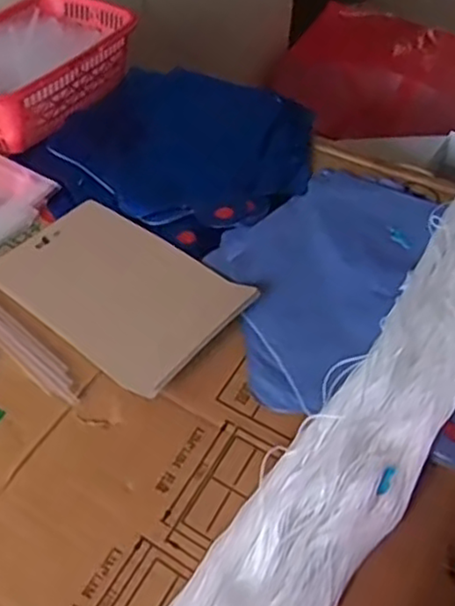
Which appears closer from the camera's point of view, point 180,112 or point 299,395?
point 299,395

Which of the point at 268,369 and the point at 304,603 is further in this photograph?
the point at 268,369

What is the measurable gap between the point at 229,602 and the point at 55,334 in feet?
0.70

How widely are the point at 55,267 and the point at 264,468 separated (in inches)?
8.76

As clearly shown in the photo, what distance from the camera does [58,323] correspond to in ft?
1.61

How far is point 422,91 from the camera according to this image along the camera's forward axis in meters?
1.54

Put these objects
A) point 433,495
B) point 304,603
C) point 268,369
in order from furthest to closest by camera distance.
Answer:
point 268,369
point 433,495
point 304,603

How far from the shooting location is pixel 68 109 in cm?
66.6

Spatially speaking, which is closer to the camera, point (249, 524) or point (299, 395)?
point (249, 524)

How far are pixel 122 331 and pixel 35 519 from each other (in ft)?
0.47

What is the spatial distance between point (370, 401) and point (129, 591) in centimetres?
18.1

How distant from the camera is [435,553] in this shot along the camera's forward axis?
41.1 cm

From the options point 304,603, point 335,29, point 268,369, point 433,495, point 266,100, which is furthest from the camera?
point 335,29

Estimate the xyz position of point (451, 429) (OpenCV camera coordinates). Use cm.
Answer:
(13.5, 7.5, 44.5)

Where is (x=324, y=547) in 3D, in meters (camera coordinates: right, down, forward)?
(0.051, 0.132, 0.397)

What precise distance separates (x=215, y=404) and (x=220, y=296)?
0.09 m

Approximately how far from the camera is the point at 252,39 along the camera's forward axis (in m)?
1.62

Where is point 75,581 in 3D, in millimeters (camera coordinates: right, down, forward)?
(-83, 150, 380)

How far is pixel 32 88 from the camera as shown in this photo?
0.59 metres

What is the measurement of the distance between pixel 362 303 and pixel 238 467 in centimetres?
16.4

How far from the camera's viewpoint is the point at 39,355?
474 millimetres

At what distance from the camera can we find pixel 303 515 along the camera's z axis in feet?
1.32

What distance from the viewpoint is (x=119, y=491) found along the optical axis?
1.359ft
